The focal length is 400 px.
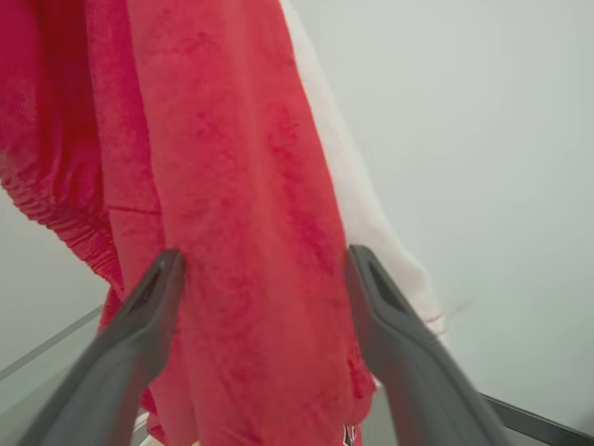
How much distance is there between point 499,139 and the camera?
0.488 metres

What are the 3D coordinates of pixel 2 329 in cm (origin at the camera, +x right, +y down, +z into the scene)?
(-46.9, 16.9, 58.2)

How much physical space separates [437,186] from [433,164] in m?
0.029

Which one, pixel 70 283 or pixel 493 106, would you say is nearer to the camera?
pixel 493 106

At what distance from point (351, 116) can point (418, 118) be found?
0.287 feet

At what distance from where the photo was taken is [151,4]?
0.332 ft

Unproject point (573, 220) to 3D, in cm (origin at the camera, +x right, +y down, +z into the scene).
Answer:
(29.9, -0.2, 47.9)

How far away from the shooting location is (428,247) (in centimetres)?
58.4

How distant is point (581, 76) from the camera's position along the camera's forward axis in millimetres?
428

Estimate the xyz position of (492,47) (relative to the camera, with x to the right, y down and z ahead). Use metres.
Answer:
(0.202, -0.182, 0.457)

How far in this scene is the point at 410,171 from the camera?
1.826ft

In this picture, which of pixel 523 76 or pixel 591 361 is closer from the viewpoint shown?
pixel 523 76

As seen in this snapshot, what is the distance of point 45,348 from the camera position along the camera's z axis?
2.130ft

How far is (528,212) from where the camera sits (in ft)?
1.645

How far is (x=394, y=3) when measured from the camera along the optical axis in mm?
488

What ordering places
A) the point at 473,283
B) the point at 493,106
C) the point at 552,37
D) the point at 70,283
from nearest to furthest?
the point at 552,37
the point at 493,106
the point at 473,283
the point at 70,283

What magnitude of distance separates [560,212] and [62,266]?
0.715 m

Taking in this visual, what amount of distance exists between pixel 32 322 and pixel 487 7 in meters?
0.764

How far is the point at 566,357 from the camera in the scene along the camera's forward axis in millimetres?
542

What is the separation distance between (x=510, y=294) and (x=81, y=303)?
0.681 metres

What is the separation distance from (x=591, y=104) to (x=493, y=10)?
13.4 cm

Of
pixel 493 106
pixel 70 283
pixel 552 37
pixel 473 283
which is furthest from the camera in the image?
pixel 70 283

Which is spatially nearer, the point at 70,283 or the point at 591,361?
the point at 591,361
